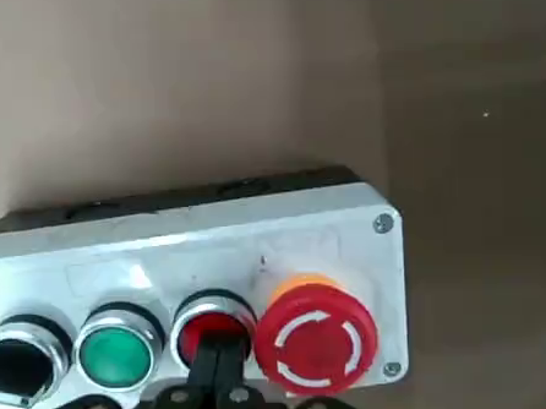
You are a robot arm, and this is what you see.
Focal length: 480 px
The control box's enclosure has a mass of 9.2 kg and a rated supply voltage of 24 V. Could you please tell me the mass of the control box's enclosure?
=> The enclosure has a mass of 9.2 kg.
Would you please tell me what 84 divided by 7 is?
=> 84 divided by 7 is 12.
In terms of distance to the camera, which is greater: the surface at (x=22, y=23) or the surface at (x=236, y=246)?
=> surface at (x=22, y=23)
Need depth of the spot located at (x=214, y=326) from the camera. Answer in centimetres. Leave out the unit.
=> 15.6
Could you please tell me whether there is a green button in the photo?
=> Yes, there is a green button on the panel.
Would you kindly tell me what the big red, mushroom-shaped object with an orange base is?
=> It is an emergency stop button.
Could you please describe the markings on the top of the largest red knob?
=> It is marked with white curved arrows arranged in a circle.
